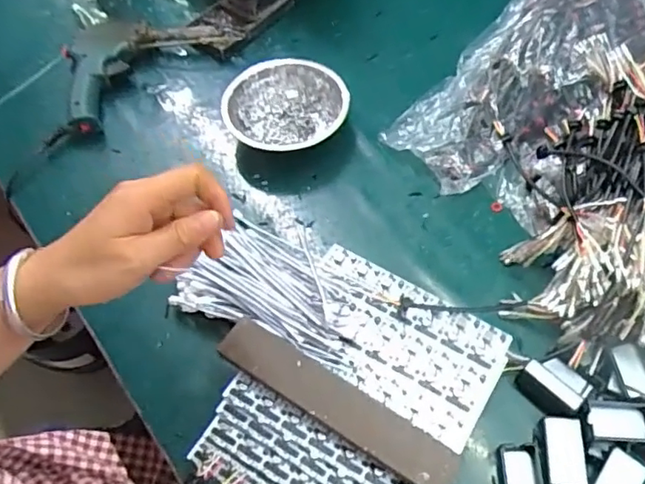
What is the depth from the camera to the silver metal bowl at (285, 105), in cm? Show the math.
Edge pixels: (220, 103), (350, 103)
Physical span parallel to the image plane: about 13.9 cm
Apparent span = 350 - 220 = 130 px
Focal length: about 570 px
Depth = focal length * physical span / apparent span = 570 * 13.9 / 130 = 60.9 cm
